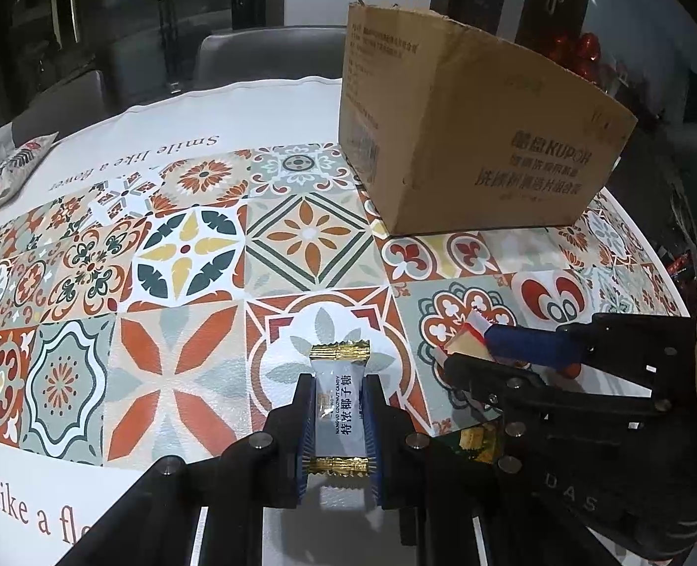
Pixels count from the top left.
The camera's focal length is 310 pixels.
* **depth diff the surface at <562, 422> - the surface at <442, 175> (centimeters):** -10.5
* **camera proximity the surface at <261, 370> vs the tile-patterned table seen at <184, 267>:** surface at <261, 370>
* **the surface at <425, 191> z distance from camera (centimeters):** 18.5
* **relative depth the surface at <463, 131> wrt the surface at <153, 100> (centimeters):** -90.4
